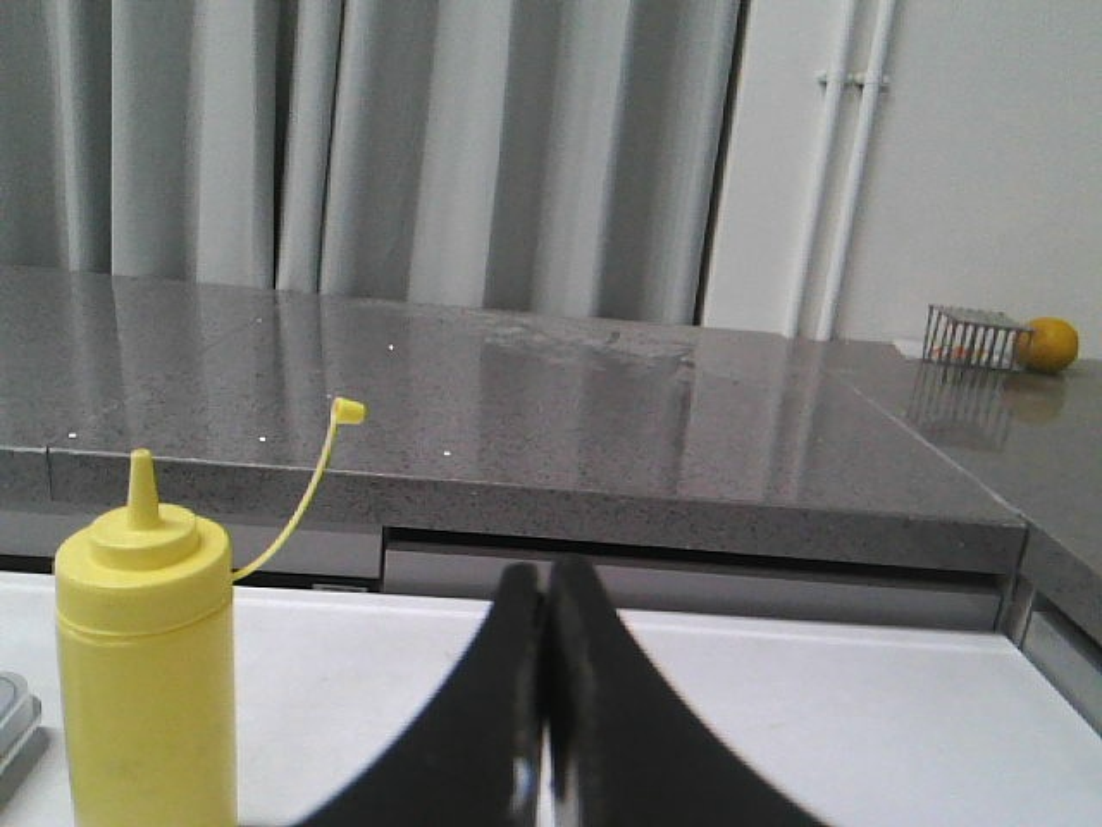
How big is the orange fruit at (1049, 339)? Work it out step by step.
Actual size ≈ 6.9 cm
Endpoints: (1049, 317), (1049, 373)
Size in pixels = 373 − 317 = 56 px
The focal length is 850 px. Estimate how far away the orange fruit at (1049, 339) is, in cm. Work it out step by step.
Depth = focal length × actual size / size in pixels = 850 × 6.9 / 56 = 104.7 cm
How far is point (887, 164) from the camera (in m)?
1.113
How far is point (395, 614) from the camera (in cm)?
59.2
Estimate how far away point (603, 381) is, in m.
0.860
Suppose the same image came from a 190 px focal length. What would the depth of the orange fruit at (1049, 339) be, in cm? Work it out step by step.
Depth = focal length × actual size / size in pixels = 190 × 6.9 / 56 = 23.4 cm
